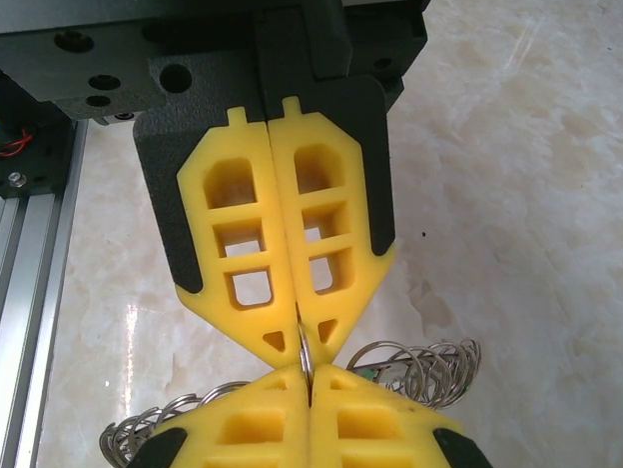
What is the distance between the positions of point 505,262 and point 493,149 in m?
0.128

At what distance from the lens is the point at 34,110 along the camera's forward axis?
358mm

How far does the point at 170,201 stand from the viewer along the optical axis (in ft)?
0.271

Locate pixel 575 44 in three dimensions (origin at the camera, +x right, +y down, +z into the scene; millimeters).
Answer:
(330, -237, 489)

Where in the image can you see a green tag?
(364, 374)

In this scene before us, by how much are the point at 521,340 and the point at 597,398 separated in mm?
58

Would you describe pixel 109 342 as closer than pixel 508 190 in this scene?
Yes

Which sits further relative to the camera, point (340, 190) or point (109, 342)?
point (109, 342)

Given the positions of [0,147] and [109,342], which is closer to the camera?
[109,342]

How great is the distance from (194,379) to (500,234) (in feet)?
0.893

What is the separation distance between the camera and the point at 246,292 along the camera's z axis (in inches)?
11.92

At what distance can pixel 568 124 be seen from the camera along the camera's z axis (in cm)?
41.2

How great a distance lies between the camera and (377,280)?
0.095 metres

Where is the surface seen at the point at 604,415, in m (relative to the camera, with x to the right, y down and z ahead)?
(0.198, 0.122, 0.262)

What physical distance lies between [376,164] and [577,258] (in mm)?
318

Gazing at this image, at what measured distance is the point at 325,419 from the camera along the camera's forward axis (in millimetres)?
67

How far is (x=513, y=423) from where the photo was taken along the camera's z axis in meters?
0.258

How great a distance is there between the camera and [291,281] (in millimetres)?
90
